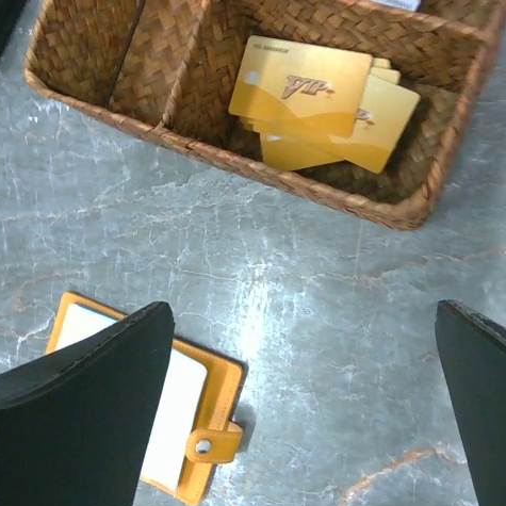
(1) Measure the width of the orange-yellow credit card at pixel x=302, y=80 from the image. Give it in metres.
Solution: approx. 0.057 m
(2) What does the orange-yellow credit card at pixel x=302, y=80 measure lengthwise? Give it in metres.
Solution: approx. 0.083 m
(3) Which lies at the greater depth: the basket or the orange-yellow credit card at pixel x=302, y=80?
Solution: the basket
